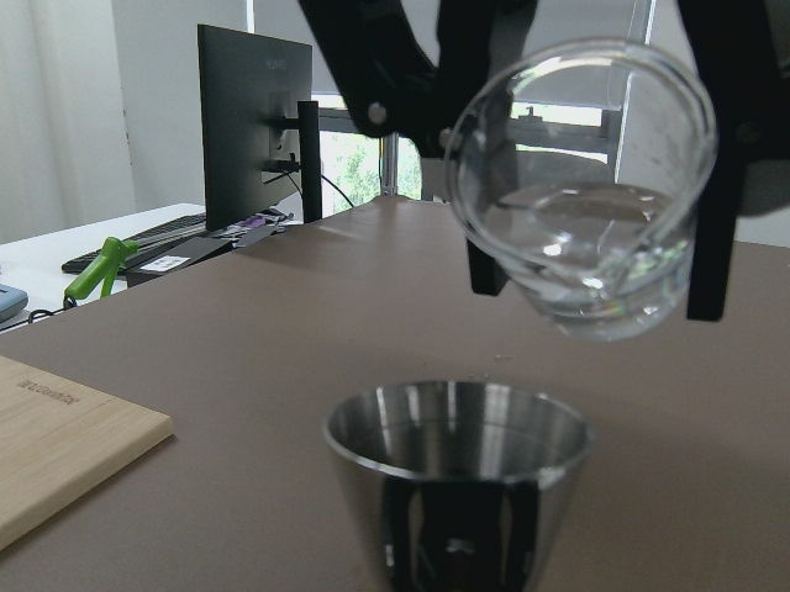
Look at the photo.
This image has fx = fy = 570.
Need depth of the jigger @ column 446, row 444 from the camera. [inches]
5.3 in
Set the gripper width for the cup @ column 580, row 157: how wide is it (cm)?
4.6 cm
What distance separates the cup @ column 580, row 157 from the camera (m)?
0.104 m
